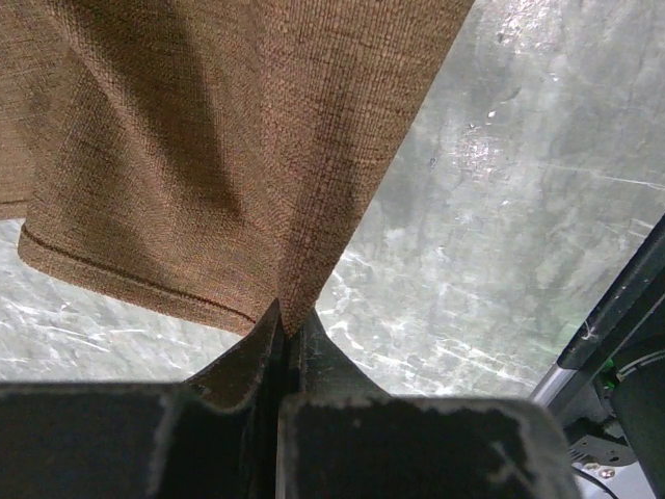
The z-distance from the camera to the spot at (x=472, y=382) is 26 cm.
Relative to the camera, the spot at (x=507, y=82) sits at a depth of 15 cm.
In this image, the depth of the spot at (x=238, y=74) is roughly 15 cm.
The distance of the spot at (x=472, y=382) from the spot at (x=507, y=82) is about 17 cm.
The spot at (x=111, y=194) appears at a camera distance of 17 cm.
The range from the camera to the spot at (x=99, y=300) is 23 cm.
